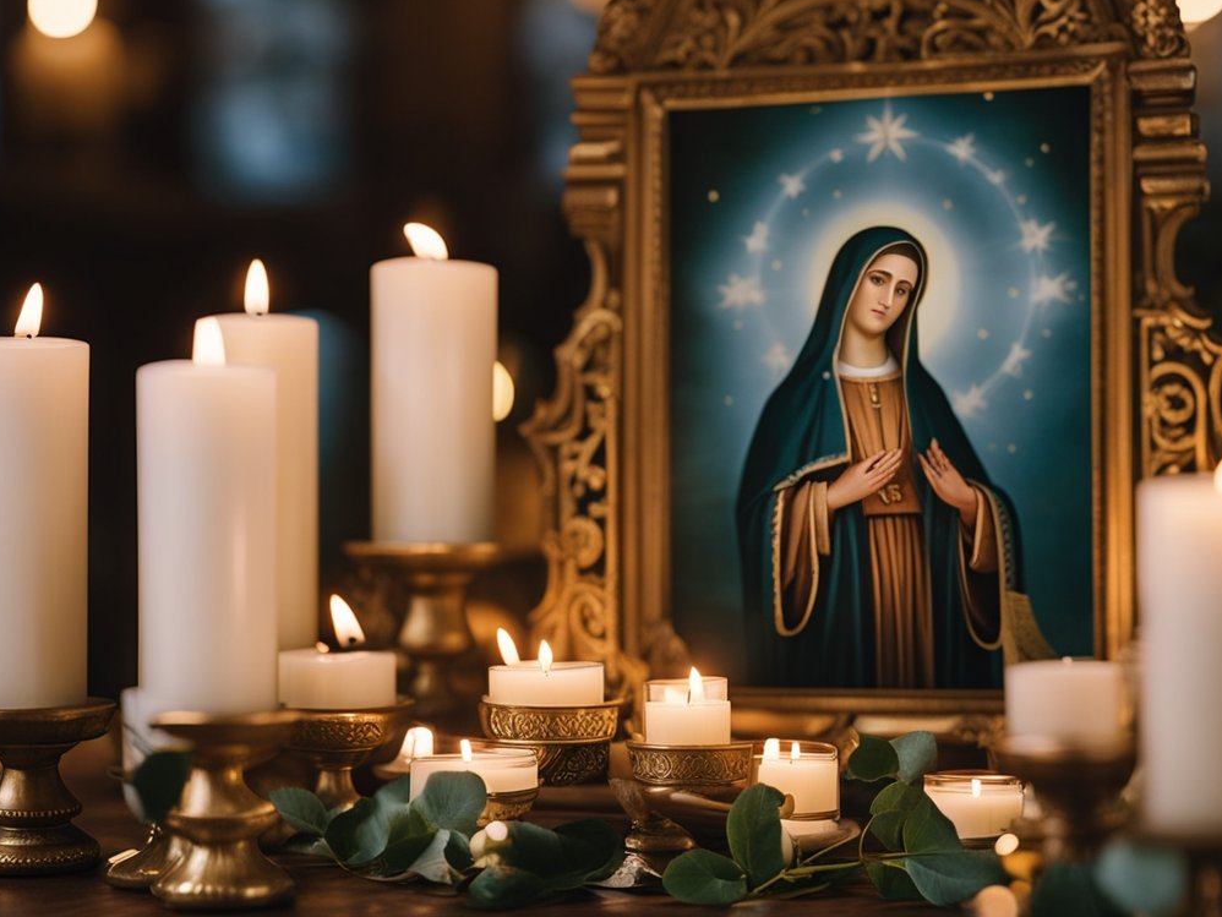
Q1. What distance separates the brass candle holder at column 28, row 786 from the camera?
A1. The brass candle holder at column 28, row 786 sits about 1.31 m away.

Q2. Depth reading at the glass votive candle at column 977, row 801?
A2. I'd estimate 1.28 m.

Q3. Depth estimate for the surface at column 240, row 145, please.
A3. Roughly 1.66 m.

